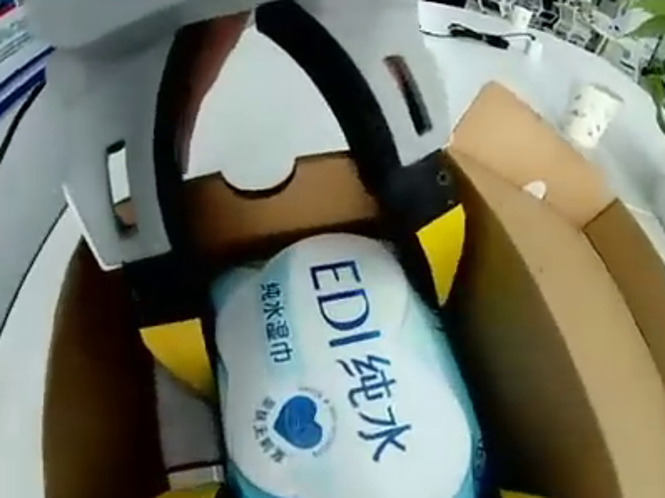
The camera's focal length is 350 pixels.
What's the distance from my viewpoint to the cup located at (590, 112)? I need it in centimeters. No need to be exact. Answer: 31 cm.
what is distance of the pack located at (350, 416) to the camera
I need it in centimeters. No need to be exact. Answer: 9 cm.
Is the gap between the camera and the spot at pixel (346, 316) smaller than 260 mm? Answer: Yes.
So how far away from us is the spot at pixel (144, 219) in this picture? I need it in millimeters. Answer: 84 mm.
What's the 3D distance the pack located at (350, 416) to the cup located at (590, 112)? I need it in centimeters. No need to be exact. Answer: 42 cm.
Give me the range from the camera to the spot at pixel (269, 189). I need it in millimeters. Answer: 139 mm.
